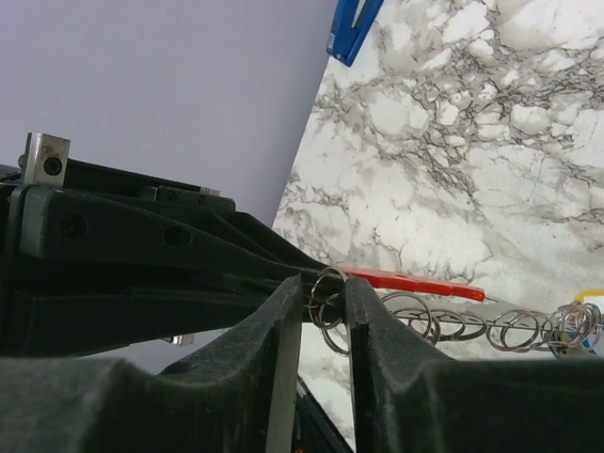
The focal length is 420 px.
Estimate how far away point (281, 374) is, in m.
0.09
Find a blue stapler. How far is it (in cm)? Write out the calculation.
Location: (347, 33)
Opposite edges: (337, 4), (373, 21)
Size in the image = √((373 − 337)² + (21 − 4)²) = 40 px
True size ≈ 5.2 cm
Depth = focal length × true size ÷ size in the image = 420 × 5.2 ÷ 40 = 54.6 cm
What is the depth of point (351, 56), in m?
0.58
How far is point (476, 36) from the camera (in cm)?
41.0
